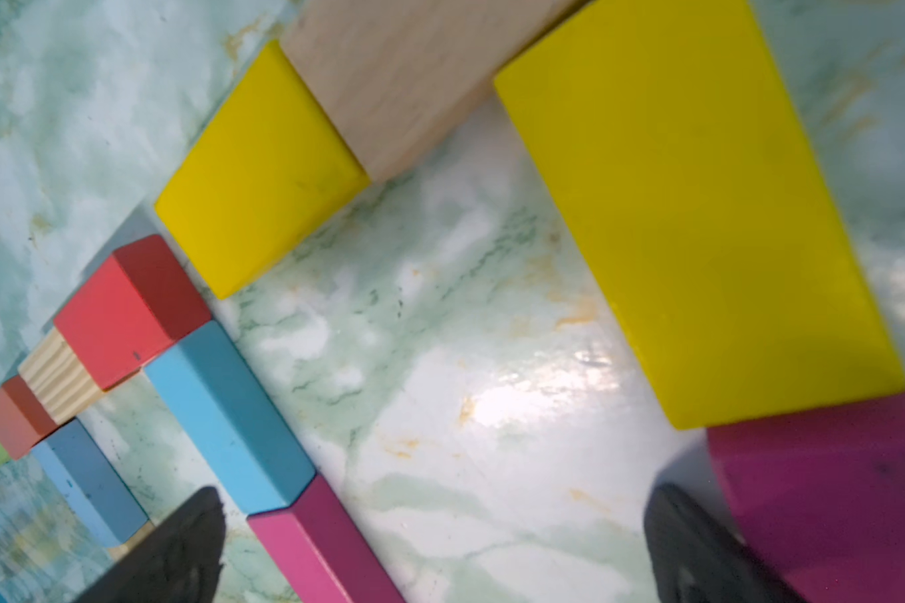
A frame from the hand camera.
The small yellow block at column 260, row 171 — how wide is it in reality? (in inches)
My estimate is 1.2 inches.
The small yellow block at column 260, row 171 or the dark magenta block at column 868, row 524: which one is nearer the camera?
The dark magenta block is closest.
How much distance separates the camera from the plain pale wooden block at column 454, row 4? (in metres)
0.065 metres, roughly.
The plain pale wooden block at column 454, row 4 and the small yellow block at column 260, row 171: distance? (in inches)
I'd say 1.9 inches.
